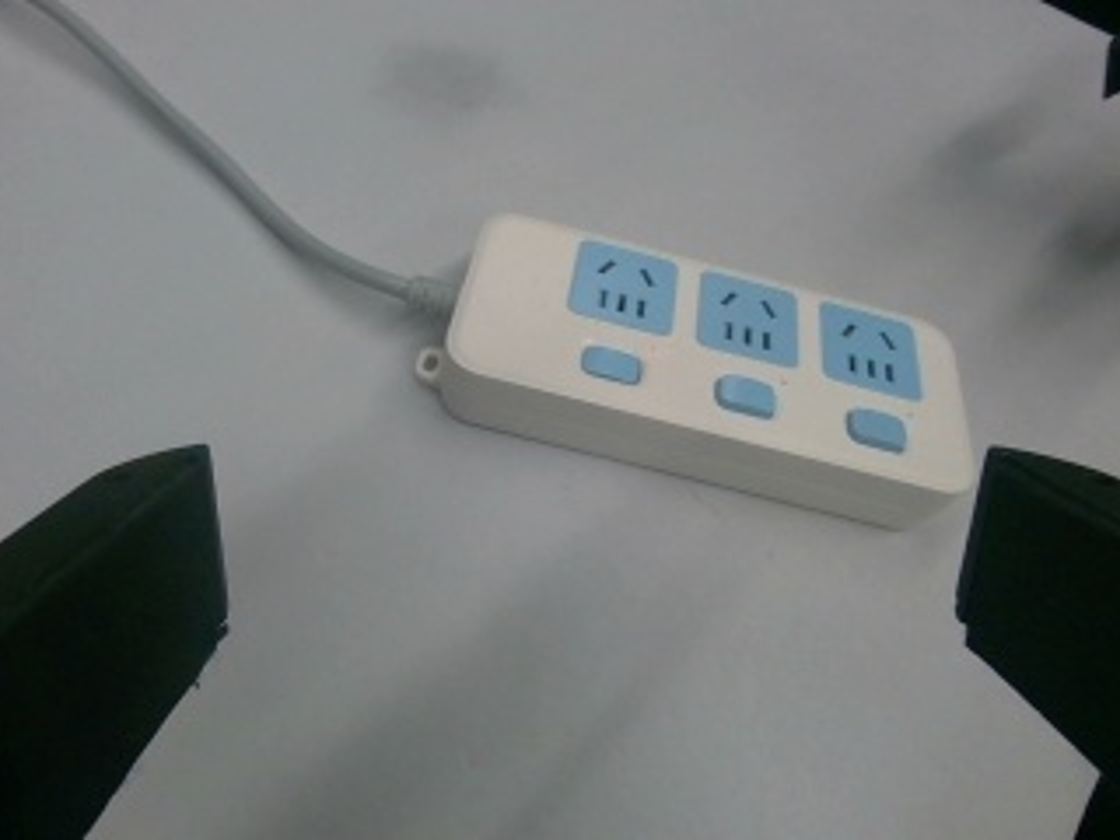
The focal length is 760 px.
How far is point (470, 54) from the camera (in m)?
0.360
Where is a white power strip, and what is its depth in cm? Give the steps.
Location: (642, 358)
Opposite edges: (456, 309), (969, 437)
Apparent size = sqrt((969 - 456)**2 + (437 - 309)**2) = 529 px
Real size ~ 16.5 cm
Distance from the camera = focal length * real size / apparent size = 760 * 16.5 / 529 = 23.7 cm
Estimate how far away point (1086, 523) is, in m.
0.074
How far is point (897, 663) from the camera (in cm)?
22.5
